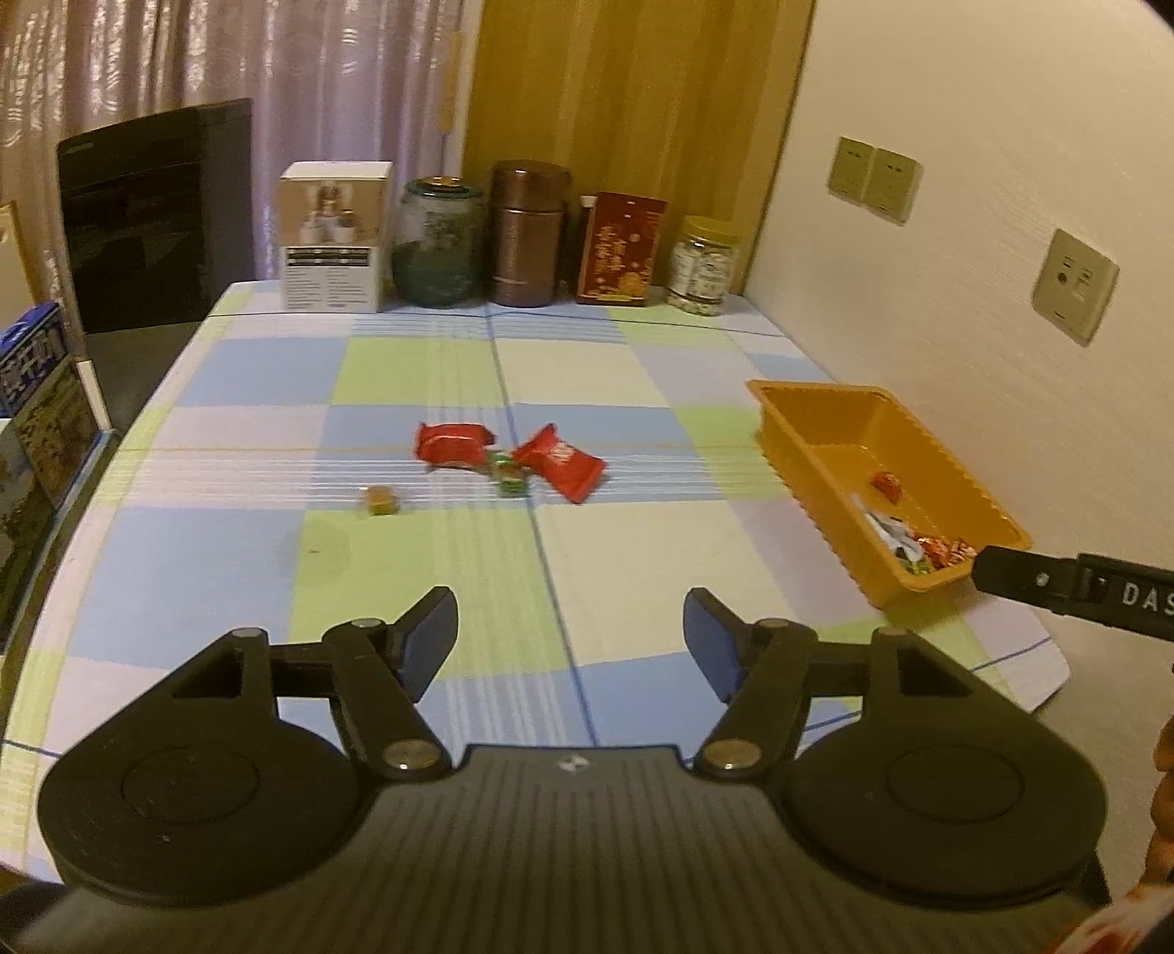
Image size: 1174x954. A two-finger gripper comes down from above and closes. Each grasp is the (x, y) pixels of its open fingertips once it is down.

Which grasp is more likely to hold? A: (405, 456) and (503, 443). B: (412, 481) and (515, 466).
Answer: A

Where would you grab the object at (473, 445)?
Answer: [[410, 446], [498, 453]]

